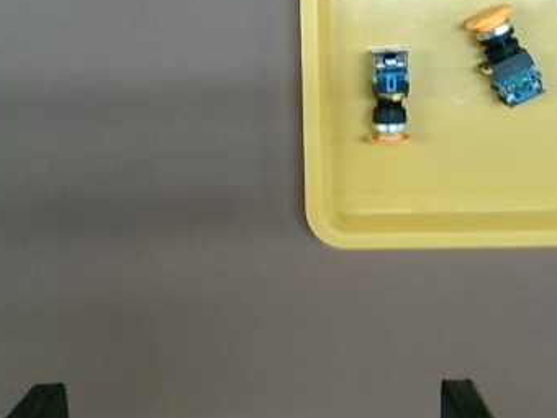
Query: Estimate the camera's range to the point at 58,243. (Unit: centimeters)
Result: 61.1 cm
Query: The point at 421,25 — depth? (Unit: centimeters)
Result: 52.5 cm
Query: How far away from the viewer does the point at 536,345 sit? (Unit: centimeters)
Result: 61.1 cm
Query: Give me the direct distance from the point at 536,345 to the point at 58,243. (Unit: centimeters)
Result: 46.7 cm
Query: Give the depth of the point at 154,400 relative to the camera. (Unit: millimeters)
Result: 657 mm
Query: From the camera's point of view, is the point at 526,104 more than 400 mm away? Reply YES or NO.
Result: YES
